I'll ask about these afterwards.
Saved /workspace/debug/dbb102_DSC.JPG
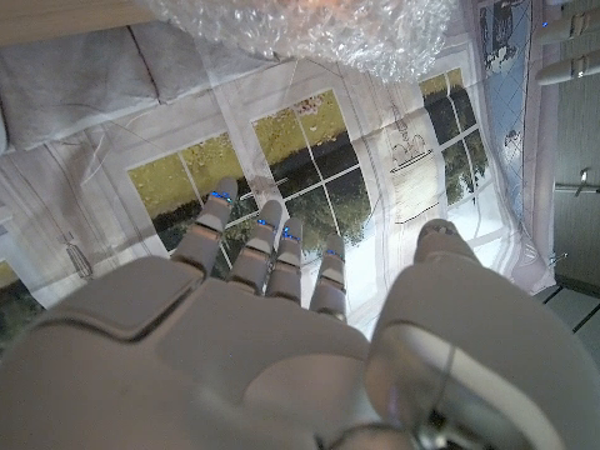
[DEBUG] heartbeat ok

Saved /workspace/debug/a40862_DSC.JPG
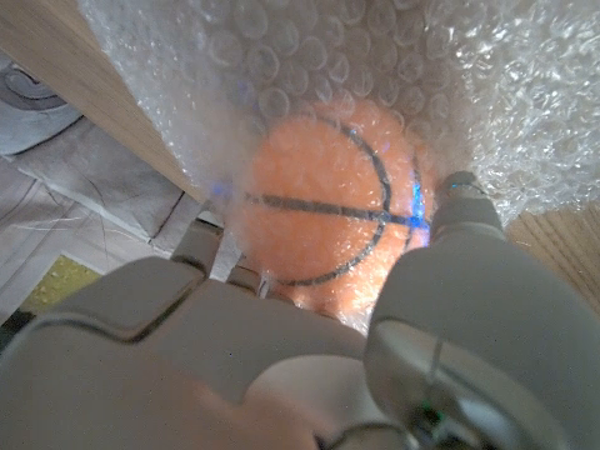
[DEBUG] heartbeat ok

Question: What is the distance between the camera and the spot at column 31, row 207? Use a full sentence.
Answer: Seen from the camera, the spot at column 31, row 207 lies at a depth of 13.6 in.

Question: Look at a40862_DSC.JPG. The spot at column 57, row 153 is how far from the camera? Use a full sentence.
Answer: Looking through the camera, the spot at column 57, row 153 is about 14.5 in away.

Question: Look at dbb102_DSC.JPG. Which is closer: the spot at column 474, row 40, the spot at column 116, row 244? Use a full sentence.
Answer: Comparing how far the spot at column 474, row 40 and the spot at column 116, row 244 are from the camera, the nearer is the spot at column 116, row 244.

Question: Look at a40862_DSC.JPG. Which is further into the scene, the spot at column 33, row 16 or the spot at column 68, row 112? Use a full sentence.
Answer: Depth comparison of the spot at column 33, row 16 and the spot at column 68, row 112: the farther is the spot at column 68, row 112.

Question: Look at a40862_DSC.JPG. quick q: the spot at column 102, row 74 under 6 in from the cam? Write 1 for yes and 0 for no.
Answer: 0

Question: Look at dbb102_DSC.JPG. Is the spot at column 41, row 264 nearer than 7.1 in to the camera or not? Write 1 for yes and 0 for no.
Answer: 0

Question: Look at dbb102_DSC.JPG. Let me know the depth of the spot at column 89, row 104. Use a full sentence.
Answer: The camera depth at the spot at column 89, row 104 is 14.2 in.

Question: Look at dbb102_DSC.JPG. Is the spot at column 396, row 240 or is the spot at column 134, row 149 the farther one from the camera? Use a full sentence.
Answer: Of the spot at column 396, row 240 and the spot at column 134, row 149, the more remote from the camera is the spot at column 396, row 240.

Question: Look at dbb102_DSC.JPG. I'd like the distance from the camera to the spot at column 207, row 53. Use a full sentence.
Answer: The spot at column 207, row 53 is at a depth of 15.6 in.

